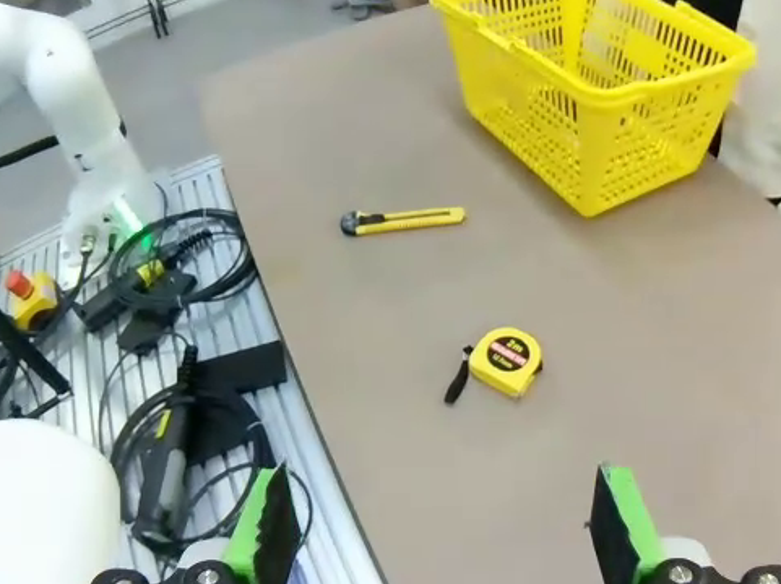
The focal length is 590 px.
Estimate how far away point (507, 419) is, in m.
0.509
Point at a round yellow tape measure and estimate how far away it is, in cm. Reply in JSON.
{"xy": [505, 359], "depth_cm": 52.6}
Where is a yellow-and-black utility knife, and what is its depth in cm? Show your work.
Location: (401, 221)
Endpoints: (340, 224), (464, 218)
Apparent span = sqrt((464 - 340)^2 + (224 - 218)^2) = 124 px
Physical span ≈ 14.5 cm
Distance = focal length * physical span / apparent span = 590 * 14.5 / 124 = 69.0 cm
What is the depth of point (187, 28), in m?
3.665
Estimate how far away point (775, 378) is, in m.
0.503
